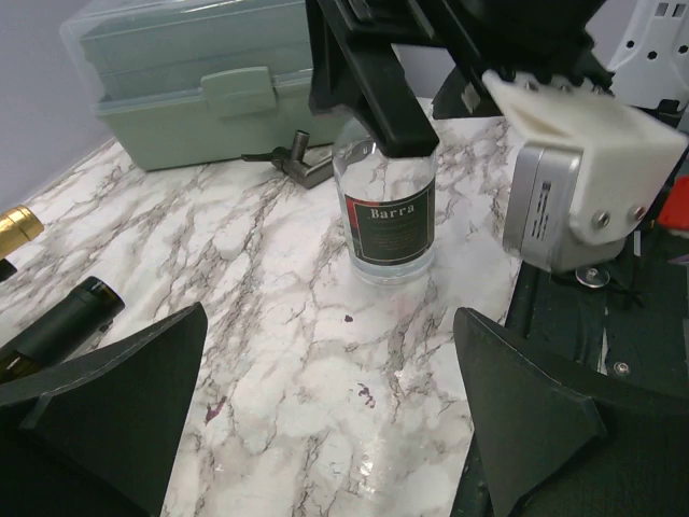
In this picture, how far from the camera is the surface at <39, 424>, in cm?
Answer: 7 cm
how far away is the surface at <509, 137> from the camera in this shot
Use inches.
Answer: 24 in
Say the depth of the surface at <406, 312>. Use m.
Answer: 0.41 m
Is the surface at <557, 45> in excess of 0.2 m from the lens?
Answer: nope
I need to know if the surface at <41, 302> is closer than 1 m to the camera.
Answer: yep
